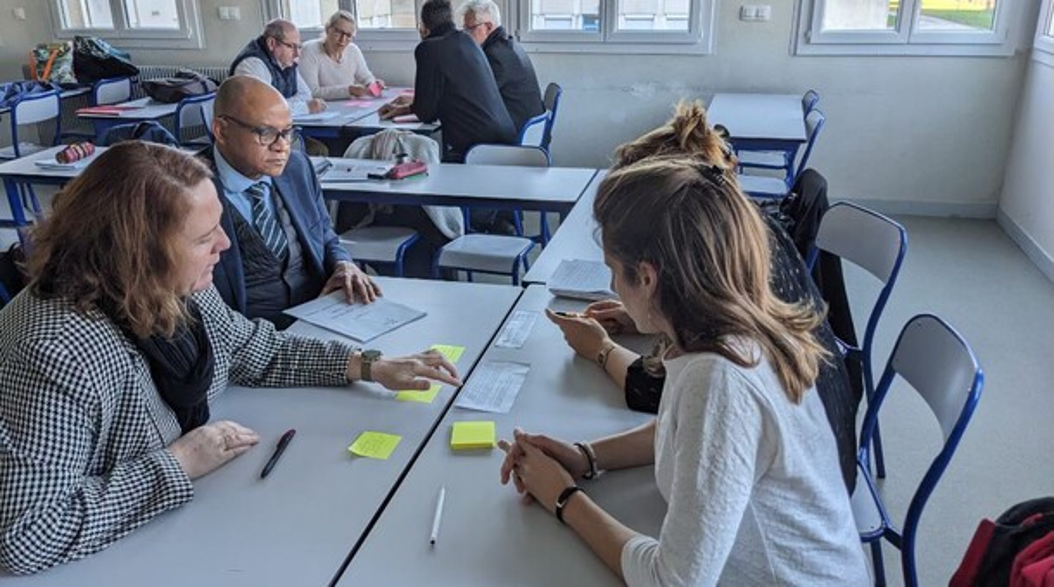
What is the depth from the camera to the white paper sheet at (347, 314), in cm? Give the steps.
Opposite edges: (286, 310), (409, 324)
Actual size parallel to the image plane ≈ 30.3 cm
Size in pixels = sqrt((409 - 286)^2 + (324 - 310)^2) = 124 px
Focal length ≈ 830 px
Distance = focal length * actual size / size in pixels = 830 * 30.3 / 124 = 202.8 cm
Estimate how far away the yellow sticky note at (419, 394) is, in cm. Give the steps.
Opposite edges: (396, 398), (442, 386)
Actual size parallel to the image plane ≈ 9.5 cm
Size in pixels = sqrt((442 - 396)^2 + (398 - 386)^2) = 48 px
Distance = focal length * actual size / size in pixels = 830 * 9.5 / 48 = 164.3 cm
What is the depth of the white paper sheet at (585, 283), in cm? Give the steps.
Opposite edges: (546, 286), (614, 291)
Actual size parallel to the image plane ≈ 17.7 cm
Size in pixels = sqrt((614 - 546)^2 + (291 - 286)^2) = 68 px
Distance = focal length * actual size / size in pixels = 830 * 17.7 / 68 = 216.0 cm
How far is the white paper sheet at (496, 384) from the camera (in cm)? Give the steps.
Opposite edges: (455, 405), (529, 366)
Actual size parallel to the image plane ≈ 16.7 cm
Size in pixels = sqrt((529 - 455)^2 + (405 - 366)^2) = 84 px
Distance = focal length * actual size / size in pixels = 830 * 16.7 / 84 = 165.0 cm
